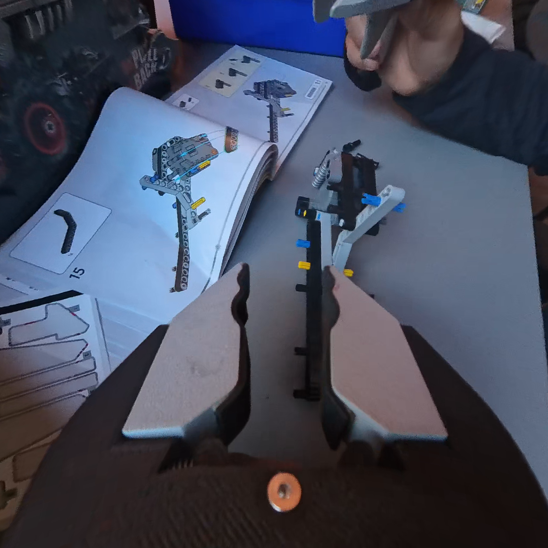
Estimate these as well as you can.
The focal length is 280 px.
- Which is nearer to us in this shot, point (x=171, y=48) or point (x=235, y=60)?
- Point (x=171, y=48).
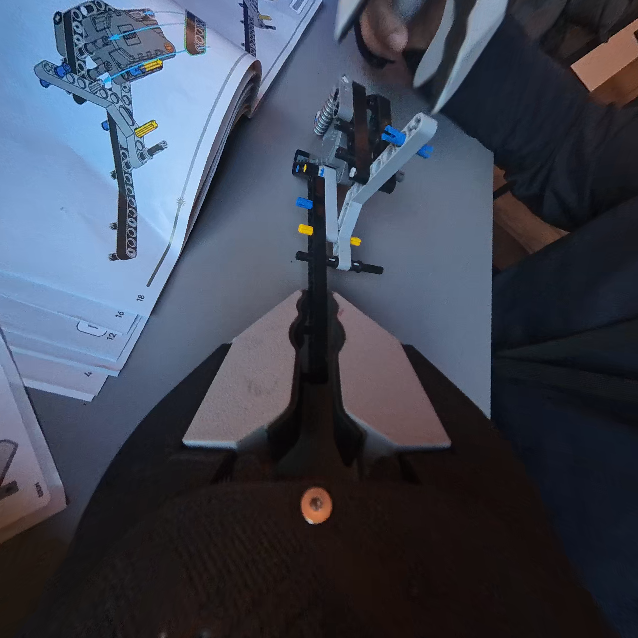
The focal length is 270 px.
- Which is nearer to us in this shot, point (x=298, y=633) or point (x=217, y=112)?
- Point (x=298, y=633).
